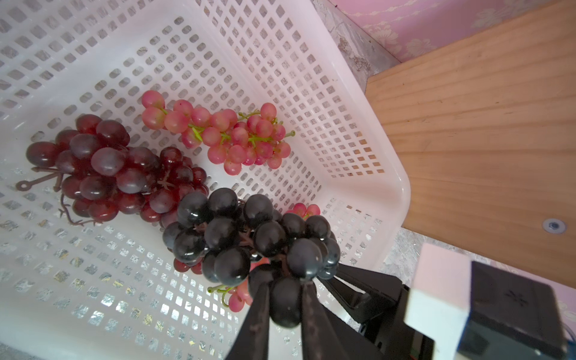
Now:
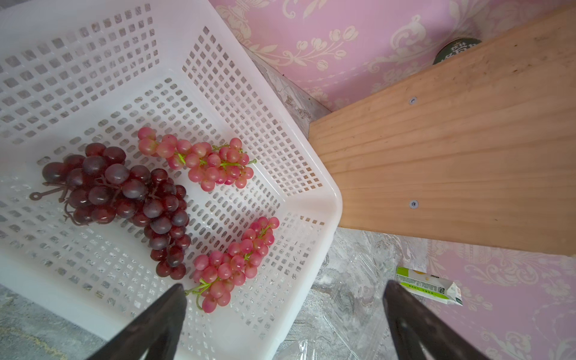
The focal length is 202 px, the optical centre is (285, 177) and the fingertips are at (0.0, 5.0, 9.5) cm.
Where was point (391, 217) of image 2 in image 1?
[499, 236]
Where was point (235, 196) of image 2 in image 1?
[267, 177]
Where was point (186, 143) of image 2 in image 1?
[204, 111]
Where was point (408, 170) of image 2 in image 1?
[550, 167]
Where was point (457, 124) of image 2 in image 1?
out of view
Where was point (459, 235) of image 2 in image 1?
out of view
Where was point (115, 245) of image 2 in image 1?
[129, 236]
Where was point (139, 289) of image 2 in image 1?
[165, 288]
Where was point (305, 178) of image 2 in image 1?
[360, 159]
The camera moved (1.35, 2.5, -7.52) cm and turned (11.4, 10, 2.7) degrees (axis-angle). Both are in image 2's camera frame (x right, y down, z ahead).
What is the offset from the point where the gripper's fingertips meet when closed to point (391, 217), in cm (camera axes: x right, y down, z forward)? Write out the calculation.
Match in image 1: (499, 236)
Lens distortion: small
With the camera's turn undone = (499, 236) rotated by (-11.4, -10, -2.7) degrees = (450, 261)
Shift in x = 450 − 391 = 59 px
Pixels from centre = 450 − 285 = 165 px
Depth = (focal length × move right − pixels from centre × move ahead) ÷ shift = (202 × 1.35 − 165 × (-7.52)) ÷ 59 = (272.7 − (-1240.8)) ÷ 59 = 1513.5 ÷ 59 = 25.7 cm
Right of the camera ≈ 13.6 cm
Down from the camera ≈ 4.8 cm
From the fingertips = (right, down, depth) − fingertips = (13.6, 4.8, 25.7) − (0.0, 5.0, 9.5) = (13.6, -0.2, 16.2) cm
Would closing now pinch that exact spot? no
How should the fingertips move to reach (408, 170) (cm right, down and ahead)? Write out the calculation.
Match in image 1: (550, 167)
Lens distortion: small
With the camera's turn undone = (550, 167) rotated by (-11.4, -10, -2.7) degrees = (472, 196)
Shift in x = 472 − 408 = 64 px
Pixels from centre = 472 − 285 = 187 px
Depth = (focal length × move right − pixels from centre × move ahead) ÷ shift = (202 × 1.35 − 187 × (-7.52)) ÷ 64 = (272.7 − (-1406.24)) ÷ 64 = 1678.94 ÷ 64 = 26.2 cm
Right of the camera = (x − centre x) × depth ÷ focal length = (408 − 285) × 26.2 ÷ 202 = 16.0 cm
Down from the camera = (y − centre y) × depth ÷ focal length = (170 − 177) × 26.2 ÷ 202 = -0.9 cm
From the fingertips = (right, down, depth) − fingertips = (16.0, -0.9, 26.2) − (0.0, 5.0, 9.5) = (16.0, -5.9, 16.7) cm
Would closing now pinch that exact spot? no
